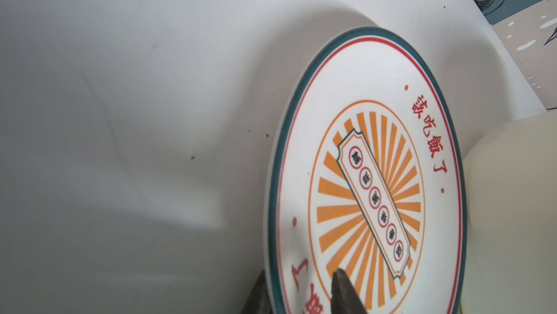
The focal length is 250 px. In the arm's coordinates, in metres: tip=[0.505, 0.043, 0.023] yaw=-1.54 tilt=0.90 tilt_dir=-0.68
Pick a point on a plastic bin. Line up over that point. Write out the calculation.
Plastic bin: pixel (540, 230)
Where the gripper would land: (298, 283)
Offset right in the picture ~ 0.151 m
Offset up in the picture ~ 0.006 m
Picture right, in the arm's axes = (cos(yaw), sin(yaw)) = (cos(-1.54), sin(-1.54)) = (0.031, -1.000)
Picture up, in the arm's axes = (-sin(yaw), cos(yaw)) = (1.000, 0.031)
Move = offset right * picture right + offset up * picture up = 0.151 * (0.031, -1.000) + 0.006 * (1.000, 0.031) = (0.011, -0.151) m
Goal = tip + move = (0.505, 0.043) + (0.011, -0.151) = (0.516, -0.108) m
Distance to move = sqrt(0.011**2 + (-0.151)**2) = 0.151 m
Lined up before moving (within 0.02 m)? 0.151 >= 0.02, so no
